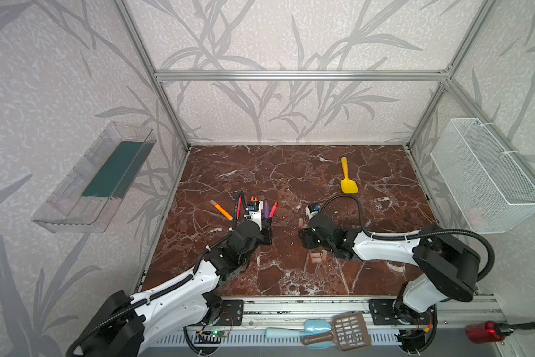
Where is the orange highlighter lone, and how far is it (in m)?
(228, 216), 0.967 m
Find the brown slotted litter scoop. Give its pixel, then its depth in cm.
(351, 325), 73.4 cm
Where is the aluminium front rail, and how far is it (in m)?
(279, 308), 0.765 m
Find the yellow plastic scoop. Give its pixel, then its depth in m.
(348, 186), 1.061 m
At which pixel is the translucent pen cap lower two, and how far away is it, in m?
(316, 256), 0.870 m
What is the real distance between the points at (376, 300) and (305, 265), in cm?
25.2
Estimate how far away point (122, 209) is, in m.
0.82
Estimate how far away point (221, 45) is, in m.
0.90
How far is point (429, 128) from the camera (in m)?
1.14
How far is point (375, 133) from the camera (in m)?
1.25
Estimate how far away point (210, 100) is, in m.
1.08
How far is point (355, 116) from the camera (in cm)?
115.8
